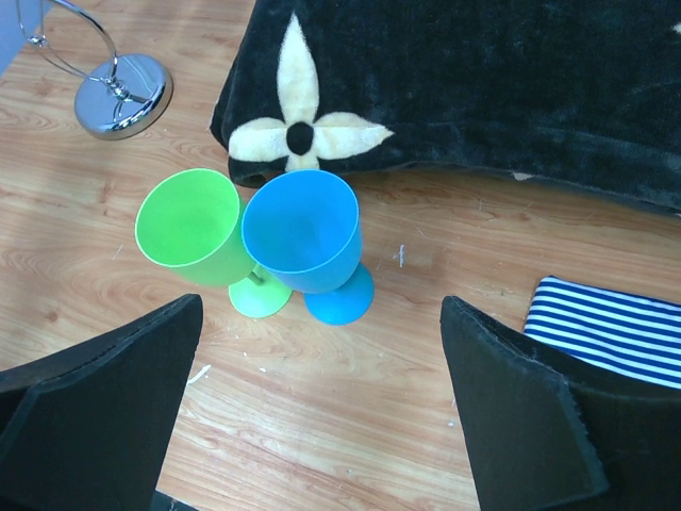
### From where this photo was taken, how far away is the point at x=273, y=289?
around 452 mm

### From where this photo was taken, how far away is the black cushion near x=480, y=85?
around 304 mm

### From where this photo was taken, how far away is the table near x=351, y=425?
around 389 mm

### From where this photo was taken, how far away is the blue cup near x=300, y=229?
around 358 mm

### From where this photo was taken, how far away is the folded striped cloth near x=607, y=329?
around 370 mm

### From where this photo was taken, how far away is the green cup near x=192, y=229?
around 366 mm

